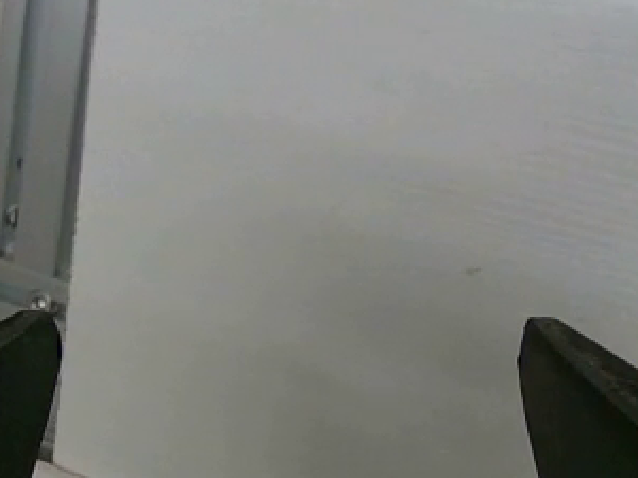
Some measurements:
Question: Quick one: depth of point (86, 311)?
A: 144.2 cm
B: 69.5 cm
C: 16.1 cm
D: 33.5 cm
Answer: D

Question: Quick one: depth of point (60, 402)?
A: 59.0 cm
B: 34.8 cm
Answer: B

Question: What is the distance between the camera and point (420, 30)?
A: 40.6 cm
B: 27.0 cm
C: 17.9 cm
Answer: B

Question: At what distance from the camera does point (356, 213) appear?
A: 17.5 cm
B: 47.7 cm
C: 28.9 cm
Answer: C

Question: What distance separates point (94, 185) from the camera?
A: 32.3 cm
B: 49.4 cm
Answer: A

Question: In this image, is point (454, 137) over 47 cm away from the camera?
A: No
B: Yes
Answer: A

